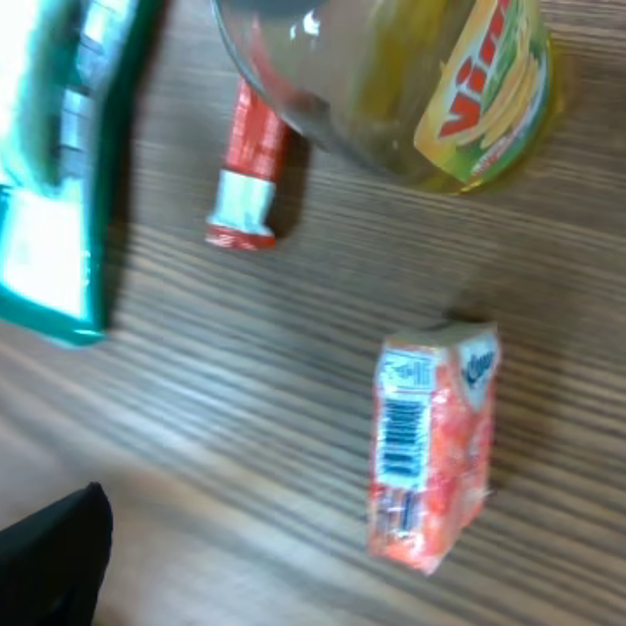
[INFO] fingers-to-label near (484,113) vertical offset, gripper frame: Up by 6 centimeters.
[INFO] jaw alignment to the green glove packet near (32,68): Left by 15 centimeters, up by 7 centimeters.
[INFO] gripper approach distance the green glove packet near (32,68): 19 centimeters.
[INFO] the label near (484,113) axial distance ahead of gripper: 7 centimeters.
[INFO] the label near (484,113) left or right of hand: Right.
